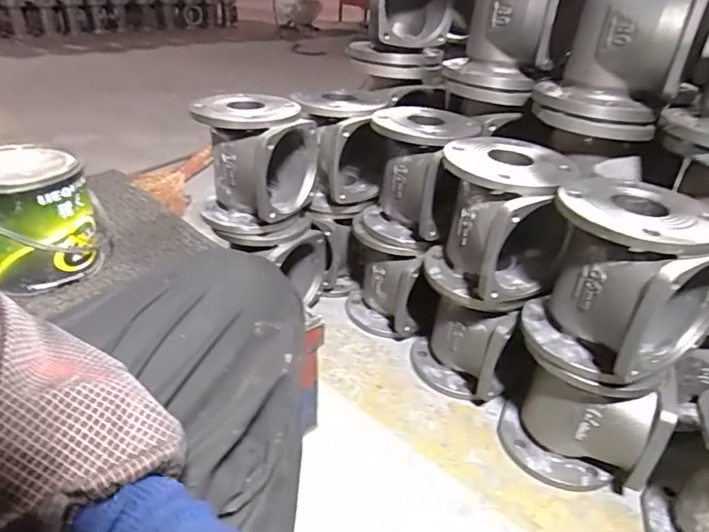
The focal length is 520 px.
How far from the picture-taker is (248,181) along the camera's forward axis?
0.835 meters

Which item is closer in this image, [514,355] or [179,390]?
[179,390]

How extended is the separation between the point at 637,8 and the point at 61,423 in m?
0.771

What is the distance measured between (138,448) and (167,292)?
0.372 ft

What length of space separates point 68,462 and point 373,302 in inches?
31.25

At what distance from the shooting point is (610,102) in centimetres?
72.9

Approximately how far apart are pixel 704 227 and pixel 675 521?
1.269 feet

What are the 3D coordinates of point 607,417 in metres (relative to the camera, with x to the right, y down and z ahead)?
(0.322, 0.193, 0.661)

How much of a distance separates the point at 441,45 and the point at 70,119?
1.622 metres

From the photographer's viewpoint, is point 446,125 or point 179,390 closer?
point 179,390

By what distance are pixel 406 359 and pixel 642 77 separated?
0.564 meters

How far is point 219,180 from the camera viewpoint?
2.925 ft

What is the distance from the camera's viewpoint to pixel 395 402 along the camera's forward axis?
0.847 m

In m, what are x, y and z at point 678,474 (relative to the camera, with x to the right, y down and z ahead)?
(0.453, 0.291, 0.726)

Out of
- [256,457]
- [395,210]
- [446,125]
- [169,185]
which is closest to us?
[256,457]

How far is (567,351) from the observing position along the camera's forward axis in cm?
65.2

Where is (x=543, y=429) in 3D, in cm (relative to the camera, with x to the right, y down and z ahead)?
(26.9, 23.3, 74.0)

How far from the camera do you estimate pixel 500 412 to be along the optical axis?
0.839m

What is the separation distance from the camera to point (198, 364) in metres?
0.317

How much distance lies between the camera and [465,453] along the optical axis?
76.9 cm

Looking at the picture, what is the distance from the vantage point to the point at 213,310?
327 mm

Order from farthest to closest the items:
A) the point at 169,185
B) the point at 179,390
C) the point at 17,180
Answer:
the point at 169,185 > the point at 17,180 > the point at 179,390
